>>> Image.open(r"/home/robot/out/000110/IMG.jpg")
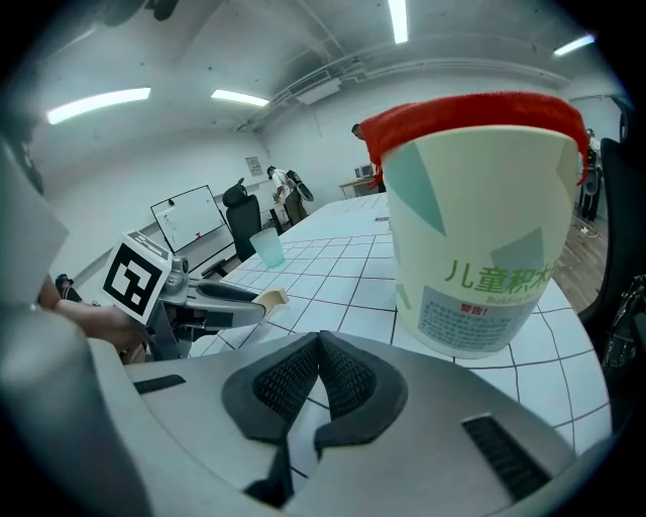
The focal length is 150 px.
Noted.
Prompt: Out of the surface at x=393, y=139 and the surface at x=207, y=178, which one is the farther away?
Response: surface at x=207, y=178

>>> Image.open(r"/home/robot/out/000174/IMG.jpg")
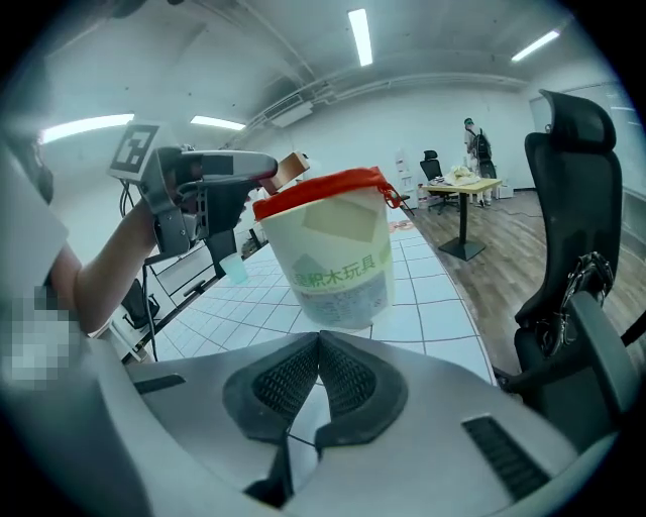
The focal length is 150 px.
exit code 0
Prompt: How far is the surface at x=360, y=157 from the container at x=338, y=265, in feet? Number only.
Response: 12.8

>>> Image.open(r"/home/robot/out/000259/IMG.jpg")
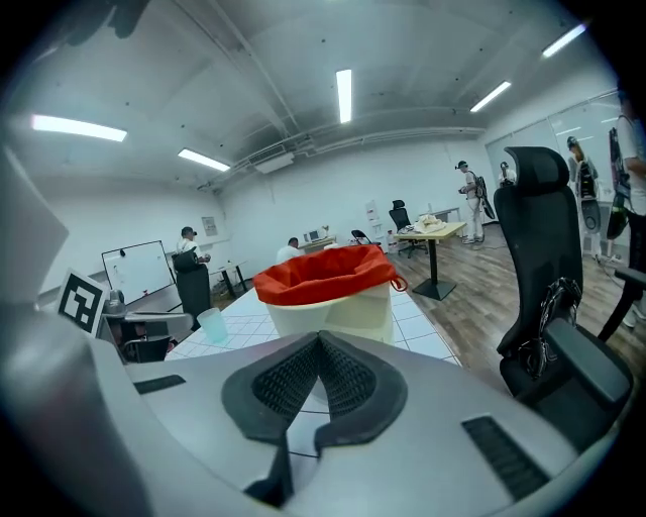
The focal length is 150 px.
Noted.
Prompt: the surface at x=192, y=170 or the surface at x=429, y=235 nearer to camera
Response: surface at x=429, y=235

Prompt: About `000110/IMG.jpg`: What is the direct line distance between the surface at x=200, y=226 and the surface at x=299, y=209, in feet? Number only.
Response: 6.8

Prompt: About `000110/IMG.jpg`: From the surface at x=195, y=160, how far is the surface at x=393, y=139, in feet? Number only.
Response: 13.3

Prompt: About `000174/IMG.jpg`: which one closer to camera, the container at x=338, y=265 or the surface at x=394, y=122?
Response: container at x=338, y=265

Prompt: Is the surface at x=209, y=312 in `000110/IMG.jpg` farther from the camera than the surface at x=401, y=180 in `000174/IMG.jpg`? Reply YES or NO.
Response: NO

